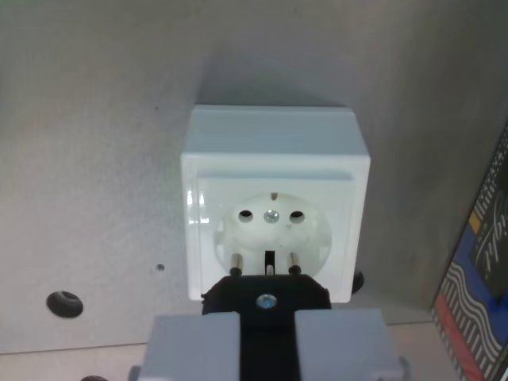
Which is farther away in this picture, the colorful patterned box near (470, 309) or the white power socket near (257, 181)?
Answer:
The colorful patterned box is further.
